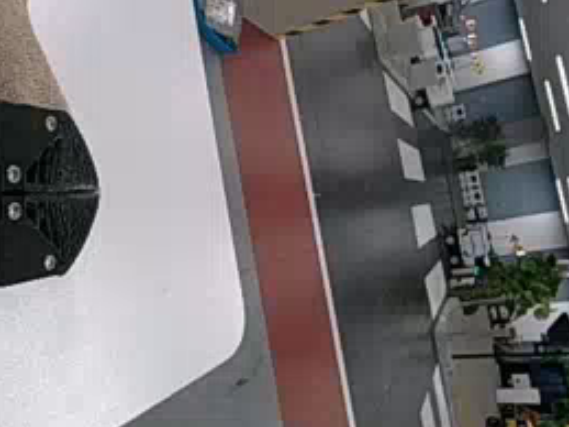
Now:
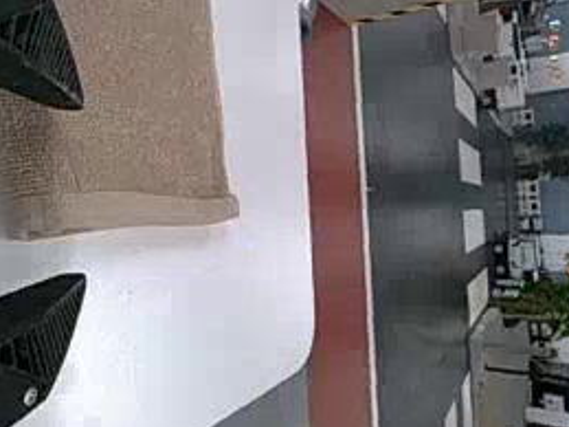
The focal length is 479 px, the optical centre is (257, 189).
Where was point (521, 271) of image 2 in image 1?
[473, 259]
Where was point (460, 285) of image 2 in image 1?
[417, 279]
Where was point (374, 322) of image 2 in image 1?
[338, 326]
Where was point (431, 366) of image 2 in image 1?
[400, 362]
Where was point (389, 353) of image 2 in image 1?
[357, 355]
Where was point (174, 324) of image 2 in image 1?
[77, 319]
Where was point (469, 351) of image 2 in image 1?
[434, 342]
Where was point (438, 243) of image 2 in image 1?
[390, 241]
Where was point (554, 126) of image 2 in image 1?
[484, 118]
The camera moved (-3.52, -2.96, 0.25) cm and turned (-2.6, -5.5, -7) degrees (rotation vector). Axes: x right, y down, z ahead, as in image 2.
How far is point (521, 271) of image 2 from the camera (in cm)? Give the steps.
In image 1: (473, 259)
Lens distortion: small
Corrected for the turn = (473, 259) rotated by (2.6, 5.5, 7) degrees = (520, 270)
Shift in x = 520 - 521 = -1 px, too small to triangulate
Estimated depth ≈ 811.6 cm
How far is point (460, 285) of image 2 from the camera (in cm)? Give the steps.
In image 1: (417, 279)
Lens distortion: small
Corrected for the turn = (417, 279) rotated by (2.6, 5.5, 7) degrees = (457, 282)
Shift in x = 457 - 460 = -3 px, too small to triangulate
Estimated depth ≈ 550.3 cm
